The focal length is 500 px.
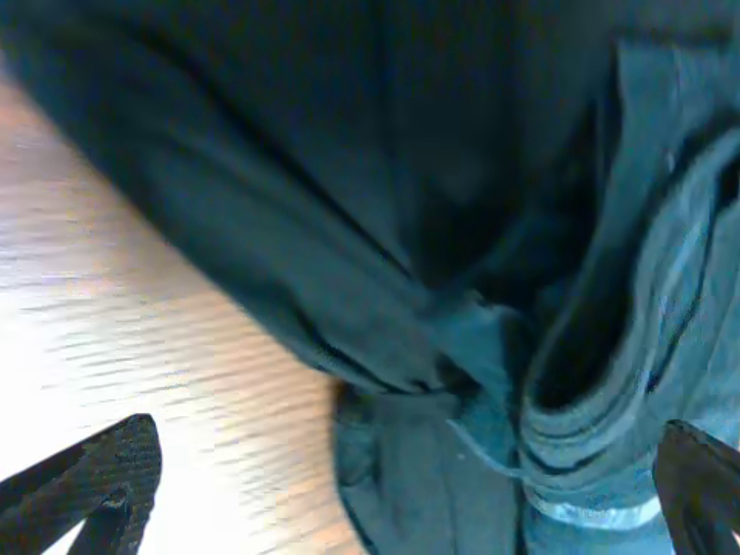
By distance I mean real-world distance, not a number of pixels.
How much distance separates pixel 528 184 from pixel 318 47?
0.090 m

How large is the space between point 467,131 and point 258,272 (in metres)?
0.089

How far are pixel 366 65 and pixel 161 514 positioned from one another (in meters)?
0.162

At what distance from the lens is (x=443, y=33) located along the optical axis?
0.548 feet

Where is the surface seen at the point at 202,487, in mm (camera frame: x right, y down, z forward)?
(-56, 71, 174)

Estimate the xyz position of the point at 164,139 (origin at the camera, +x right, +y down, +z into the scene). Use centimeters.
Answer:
(-5.7, -3.9, 14.4)

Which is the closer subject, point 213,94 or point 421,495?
point 213,94

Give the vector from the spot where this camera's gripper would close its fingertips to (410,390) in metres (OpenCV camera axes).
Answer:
(0.008, 0.007, 0.089)

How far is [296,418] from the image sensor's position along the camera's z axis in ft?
0.600

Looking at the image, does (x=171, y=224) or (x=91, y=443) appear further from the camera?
(x=171, y=224)

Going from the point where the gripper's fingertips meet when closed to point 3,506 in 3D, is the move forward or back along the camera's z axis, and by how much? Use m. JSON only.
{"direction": "back", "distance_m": 0.027}

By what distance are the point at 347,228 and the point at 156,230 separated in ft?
0.189

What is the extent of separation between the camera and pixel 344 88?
16.0cm

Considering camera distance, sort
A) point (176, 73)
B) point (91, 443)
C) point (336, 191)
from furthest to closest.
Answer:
point (336, 191), point (176, 73), point (91, 443)

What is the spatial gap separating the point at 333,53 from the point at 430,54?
3.4 cm

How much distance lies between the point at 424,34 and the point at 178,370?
13.5cm

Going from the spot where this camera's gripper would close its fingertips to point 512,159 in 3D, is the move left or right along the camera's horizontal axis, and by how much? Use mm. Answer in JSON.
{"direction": "right", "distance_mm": 47}

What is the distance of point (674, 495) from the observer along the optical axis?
0.083 m

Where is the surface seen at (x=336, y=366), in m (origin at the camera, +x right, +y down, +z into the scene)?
(-0.011, 0.031, 0.175)

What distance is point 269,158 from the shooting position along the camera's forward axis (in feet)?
0.508

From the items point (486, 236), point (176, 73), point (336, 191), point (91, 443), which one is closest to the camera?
point (91, 443)

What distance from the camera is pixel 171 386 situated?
0.533 ft

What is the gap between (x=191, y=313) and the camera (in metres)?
0.160

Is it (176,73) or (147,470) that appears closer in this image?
(147,470)

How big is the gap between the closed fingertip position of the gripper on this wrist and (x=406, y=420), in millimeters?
96

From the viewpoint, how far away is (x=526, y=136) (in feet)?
0.604

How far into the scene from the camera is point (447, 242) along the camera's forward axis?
0.182 meters
